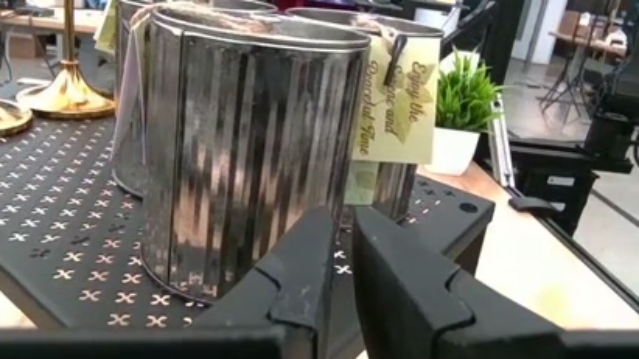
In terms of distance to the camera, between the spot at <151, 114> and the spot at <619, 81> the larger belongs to the spot at <619, 81>.
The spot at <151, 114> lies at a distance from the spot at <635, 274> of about 266.3 centimetres.
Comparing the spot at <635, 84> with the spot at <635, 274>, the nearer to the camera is the spot at <635, 84>.
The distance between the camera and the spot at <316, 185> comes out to 16.6 centimetres.
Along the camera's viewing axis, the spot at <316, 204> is 17.0 centimetres out.
